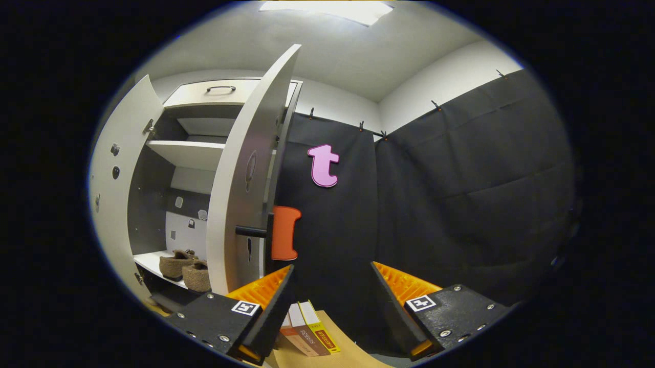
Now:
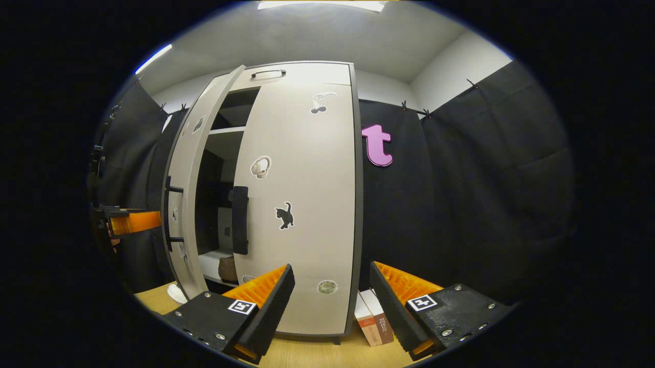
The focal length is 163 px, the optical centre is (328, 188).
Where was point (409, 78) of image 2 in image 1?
[378, 98]
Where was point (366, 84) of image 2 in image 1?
[333, 101]
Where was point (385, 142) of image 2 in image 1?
[332, 163]
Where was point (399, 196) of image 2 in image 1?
[340, 218]
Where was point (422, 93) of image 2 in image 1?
[387, 114]
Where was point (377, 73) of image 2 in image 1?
[347, 93]
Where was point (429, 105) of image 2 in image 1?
[389, 126]
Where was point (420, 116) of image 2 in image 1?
[376, 138]
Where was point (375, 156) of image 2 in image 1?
[319, 176]
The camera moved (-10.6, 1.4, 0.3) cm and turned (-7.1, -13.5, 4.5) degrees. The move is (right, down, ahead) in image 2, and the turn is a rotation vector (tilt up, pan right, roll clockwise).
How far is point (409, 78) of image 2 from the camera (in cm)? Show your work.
Same point in image 1: (378, 98)
Lens distortion: too large to triangulate
Depth by eye ≈ 145.5 cm
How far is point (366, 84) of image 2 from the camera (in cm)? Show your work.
Same point in image 1: (333, 101)
Lens distortion: too large to triangulate
Depth by eye ≈ 139.1 cm
